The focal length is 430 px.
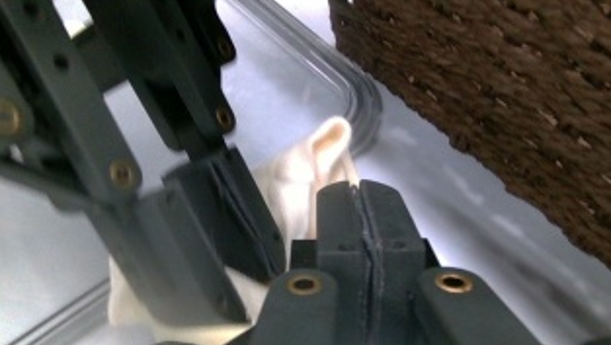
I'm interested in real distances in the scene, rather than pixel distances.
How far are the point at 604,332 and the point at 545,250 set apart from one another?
30 mm

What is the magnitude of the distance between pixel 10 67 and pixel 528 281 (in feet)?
0.50

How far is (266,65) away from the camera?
20.7 cm

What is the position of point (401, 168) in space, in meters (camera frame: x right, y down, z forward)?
(0.038, -0.001, 0.167)

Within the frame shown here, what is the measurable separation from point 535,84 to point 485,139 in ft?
0.10

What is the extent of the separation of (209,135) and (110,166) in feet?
0.12

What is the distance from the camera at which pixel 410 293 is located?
0.211ft

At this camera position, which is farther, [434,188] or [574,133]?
[434,188]

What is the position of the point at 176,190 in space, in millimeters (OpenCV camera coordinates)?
(-29, 4, 96)

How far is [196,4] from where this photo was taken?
124 millimetres

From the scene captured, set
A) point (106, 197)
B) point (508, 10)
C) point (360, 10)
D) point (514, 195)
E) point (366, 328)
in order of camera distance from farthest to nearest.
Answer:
point (360, 10), point (514, 195), point (508, 10), point (106, 197), point (366, 328)

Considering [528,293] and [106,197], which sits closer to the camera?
[106,197]

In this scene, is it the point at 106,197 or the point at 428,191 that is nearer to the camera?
the point at 106,197

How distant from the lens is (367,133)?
176mm

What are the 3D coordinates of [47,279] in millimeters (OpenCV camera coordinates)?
(-95, 40, 157)

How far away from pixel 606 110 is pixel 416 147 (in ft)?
0.24

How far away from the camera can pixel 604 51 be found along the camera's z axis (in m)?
0.10

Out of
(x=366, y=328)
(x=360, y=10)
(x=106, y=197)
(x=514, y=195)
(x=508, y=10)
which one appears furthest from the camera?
(x=360, y=10)

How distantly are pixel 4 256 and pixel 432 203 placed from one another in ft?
0.54

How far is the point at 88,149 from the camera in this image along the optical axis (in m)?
0.09

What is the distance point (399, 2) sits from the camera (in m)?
0.15

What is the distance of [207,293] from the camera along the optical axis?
0.323 feet

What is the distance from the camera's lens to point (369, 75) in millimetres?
194
